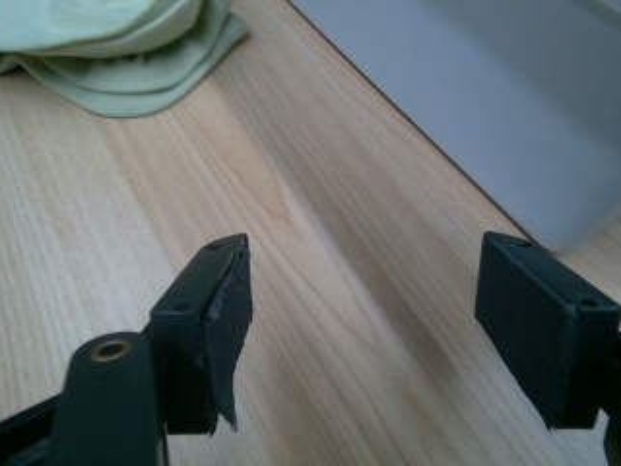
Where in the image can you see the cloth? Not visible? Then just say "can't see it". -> (x=109, y=49)
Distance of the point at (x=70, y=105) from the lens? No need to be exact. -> 173 mm.
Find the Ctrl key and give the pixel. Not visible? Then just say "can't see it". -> can't see it
